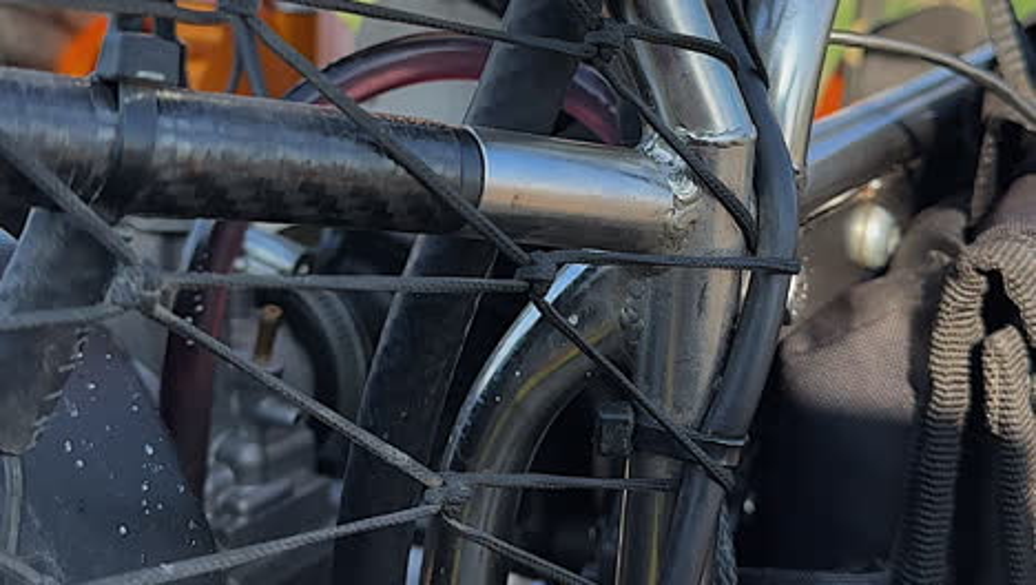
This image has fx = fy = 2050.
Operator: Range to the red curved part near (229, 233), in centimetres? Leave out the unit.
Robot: 65.4
